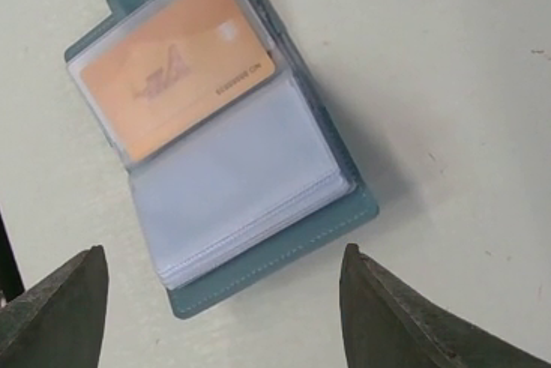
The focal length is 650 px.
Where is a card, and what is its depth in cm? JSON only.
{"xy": [188, 62], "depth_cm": 30.9}
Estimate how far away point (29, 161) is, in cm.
35.6
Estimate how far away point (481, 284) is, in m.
0.285
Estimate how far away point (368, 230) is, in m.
0.299
